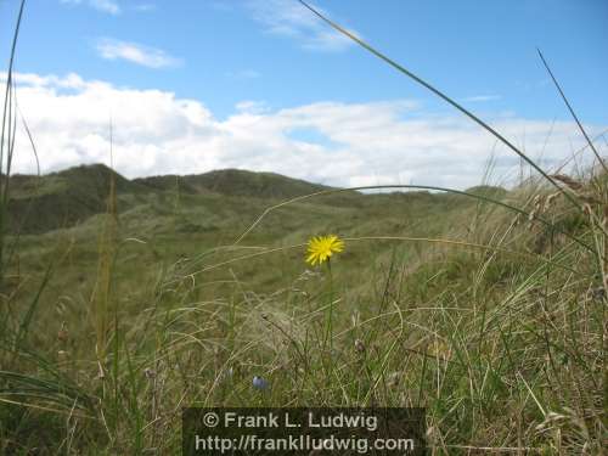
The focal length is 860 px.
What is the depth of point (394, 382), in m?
0.631
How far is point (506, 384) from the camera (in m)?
0.630
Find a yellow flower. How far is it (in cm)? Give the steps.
Pixel: (322, 248)
Edges: (307, 257), (341, 240)
Size in the image = sqrt((341 - 307)^2 + (257 - 240)^2) = 38 px
Physical size: about 2.9 cm
Depth = focal length * physical size / size in the image = 860 * 2.9 / 38 = 65.6 cm
